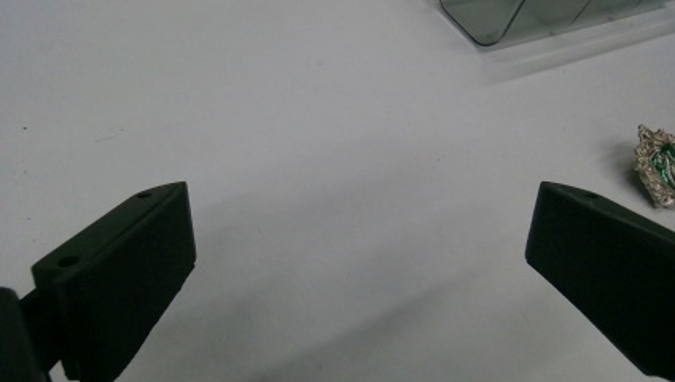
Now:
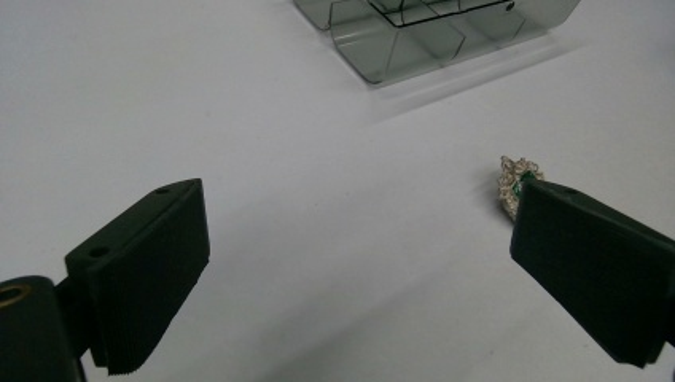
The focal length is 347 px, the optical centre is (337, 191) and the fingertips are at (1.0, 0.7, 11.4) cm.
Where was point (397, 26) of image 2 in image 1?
out of view
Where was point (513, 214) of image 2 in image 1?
[651, 187]
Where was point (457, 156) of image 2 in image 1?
[579, 125]
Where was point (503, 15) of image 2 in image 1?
out of view
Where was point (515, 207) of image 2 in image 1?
[654, 180]
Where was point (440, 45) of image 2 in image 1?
[555, 12]
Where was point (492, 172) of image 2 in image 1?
[620, 143]
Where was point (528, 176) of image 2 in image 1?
[667, 148]
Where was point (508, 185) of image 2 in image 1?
[647, 156]
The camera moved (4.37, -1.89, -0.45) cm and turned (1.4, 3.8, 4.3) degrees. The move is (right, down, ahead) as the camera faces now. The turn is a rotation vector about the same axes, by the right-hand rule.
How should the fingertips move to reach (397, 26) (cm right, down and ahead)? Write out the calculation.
Same point in image 1: out of view, so can't triangulate
Depth ≈ 17.3 cm
Right of the camera = (x − centre x) × depth ÷ focal length = (397 − 337) × 17.3 ÷ 347 = 3.0 cm
Down from the camera = (y − centre y) × depth ÷ focal length = (26 − 191) × 17.3 ÷ 347 = -8.2 cm
From the fingertips = (right, down, depth) − fingertips = (3.0, -8.2, 17.3) − (1.0, 0.7, 11.4) = (2.0, -8.9, 5.9) cm
Would closing now pinch that exact spot? no
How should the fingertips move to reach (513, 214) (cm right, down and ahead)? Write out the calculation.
Same point in image 1: (651, 187)
Lens distortion: small
Corrected for the turn = (651, 187) rotated by (-1.4, -3.8, -4.3) degrees = (610, 174)
Shift in x = 610 − 513 = 97 px
Pixels from centre = 610 − 337 = 273 px
Depth = (focal length × move right − pixels from centre × move ahead) ÷ shift = (347 × 4.37 − 273 × (-0.45)) ÷ 97 = (1516.39 − (-122.85)) ÷ 97 = 1639.24 ÷ 97 = 16.9 cm
Right of the camera = (x − centre x) × depth ÷ focal length = (513 − 337) × 16.9 ÷ 347 = 8.6 cm
Down from the camera = (y − centre y) × depth ÷ focal length = (214 − 191) × 16.9 ÷ 347 = 1.1 cm
From the fingertips = (right, down, depth) − fingertips = (8.6, 1.1, 16.9) − (1.0, 0.7, 11.4) = (7.6, 0.4, 5.5) cm
Would closing now pinch that exact spot? no
